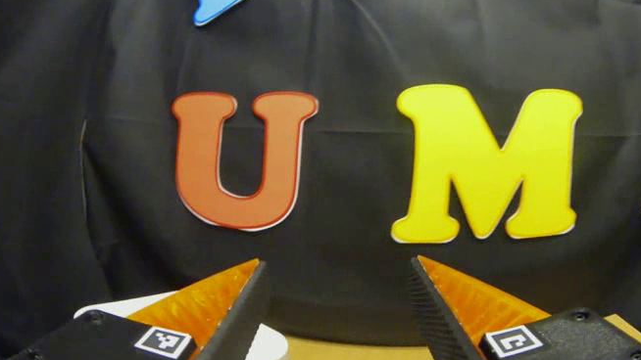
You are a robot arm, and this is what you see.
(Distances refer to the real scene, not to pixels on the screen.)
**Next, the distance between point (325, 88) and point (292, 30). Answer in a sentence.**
It comes to 158 millimetres.

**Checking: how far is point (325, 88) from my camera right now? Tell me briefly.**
Roughly 539 millimetres.

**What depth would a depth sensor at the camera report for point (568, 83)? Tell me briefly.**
406 millimetres, roughly.

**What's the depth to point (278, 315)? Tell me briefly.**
Somewhere near 592 millimetres.

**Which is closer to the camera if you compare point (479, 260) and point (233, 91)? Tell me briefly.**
Looks like point (479, 260).

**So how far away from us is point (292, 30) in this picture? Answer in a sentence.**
That's 546 millimetres.

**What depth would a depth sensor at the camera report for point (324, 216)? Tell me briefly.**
Maybe 541 millimetres.

